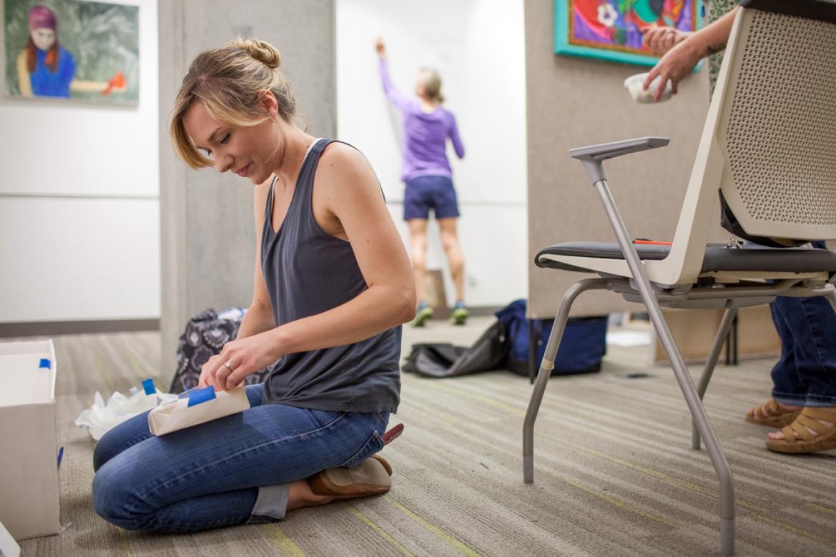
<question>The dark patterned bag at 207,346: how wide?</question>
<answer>about 0.30m</answer>
